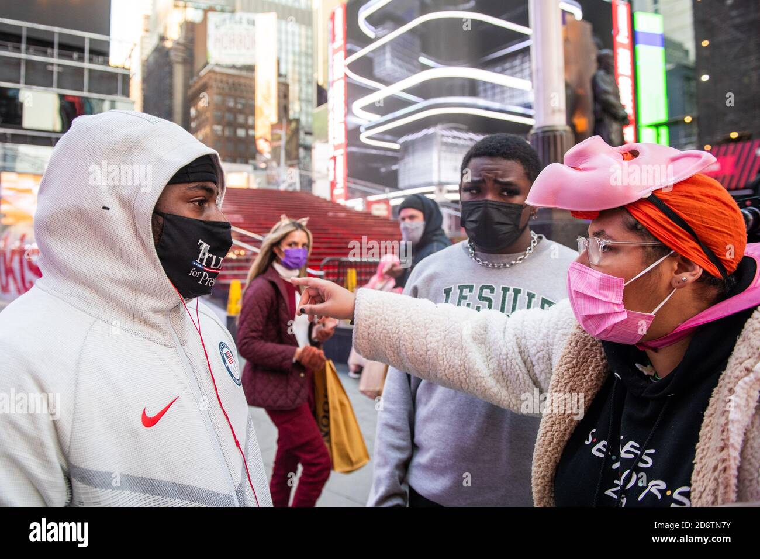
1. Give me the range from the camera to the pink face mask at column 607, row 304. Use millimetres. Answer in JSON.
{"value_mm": 619}
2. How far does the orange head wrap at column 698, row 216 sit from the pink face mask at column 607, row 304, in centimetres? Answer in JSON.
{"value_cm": 13.4}
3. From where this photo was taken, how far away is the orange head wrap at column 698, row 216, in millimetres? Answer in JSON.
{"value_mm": 581}
